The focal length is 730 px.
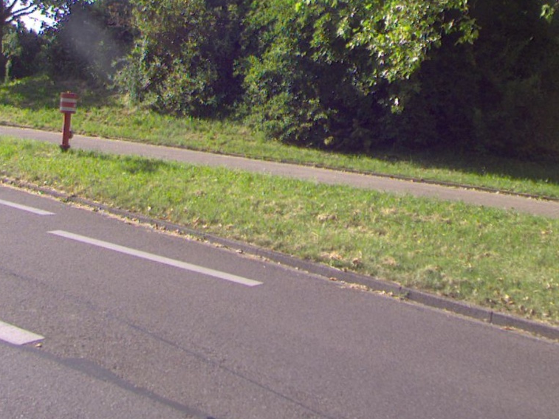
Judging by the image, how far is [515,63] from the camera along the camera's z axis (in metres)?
19.9

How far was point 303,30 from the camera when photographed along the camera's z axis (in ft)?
67.2

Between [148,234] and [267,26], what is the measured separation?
547 inches

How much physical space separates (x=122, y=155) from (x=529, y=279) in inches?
440

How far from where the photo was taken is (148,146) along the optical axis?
67.7 feet

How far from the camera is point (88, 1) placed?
31.5 m

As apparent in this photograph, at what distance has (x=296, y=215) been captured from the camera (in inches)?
419

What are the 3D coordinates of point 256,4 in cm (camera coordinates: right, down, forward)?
(-73, -634, 2300)

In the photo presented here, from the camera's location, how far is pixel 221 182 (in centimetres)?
1286

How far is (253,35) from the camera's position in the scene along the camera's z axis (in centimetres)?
2270

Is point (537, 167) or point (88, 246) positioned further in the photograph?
point (537, 167)

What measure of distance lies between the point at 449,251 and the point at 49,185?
676 centimetres

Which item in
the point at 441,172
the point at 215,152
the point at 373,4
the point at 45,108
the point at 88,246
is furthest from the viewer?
the point at 45,108

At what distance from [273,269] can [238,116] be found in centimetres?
1403

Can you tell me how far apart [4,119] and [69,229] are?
1731 centimetres

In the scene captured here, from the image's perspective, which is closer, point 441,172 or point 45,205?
point 45,205

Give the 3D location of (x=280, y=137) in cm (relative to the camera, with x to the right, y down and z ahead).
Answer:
(2, -197, 2059)

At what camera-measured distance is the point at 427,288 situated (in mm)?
7818

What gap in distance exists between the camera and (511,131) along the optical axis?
65.3 feet

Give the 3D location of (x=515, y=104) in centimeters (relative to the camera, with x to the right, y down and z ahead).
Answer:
(613, -264, 1901)

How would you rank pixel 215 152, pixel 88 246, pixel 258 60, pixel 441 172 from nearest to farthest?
pixel 88 246 → pixel 441 172 → pixel 215 152 → pixel 258 60

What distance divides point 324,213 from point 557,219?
12.6 ft

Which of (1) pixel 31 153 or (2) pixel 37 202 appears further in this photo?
(1) pixel 31 153
